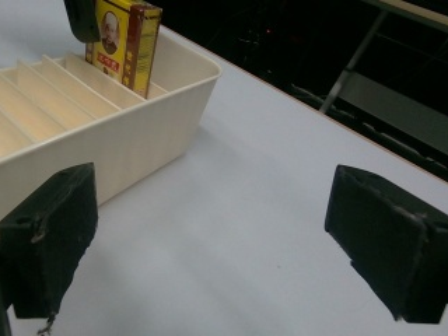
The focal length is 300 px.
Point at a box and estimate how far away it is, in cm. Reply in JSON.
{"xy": [129, 17], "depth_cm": 23.2}
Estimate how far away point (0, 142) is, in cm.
21.2
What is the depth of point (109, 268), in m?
0.206
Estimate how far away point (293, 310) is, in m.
0.215
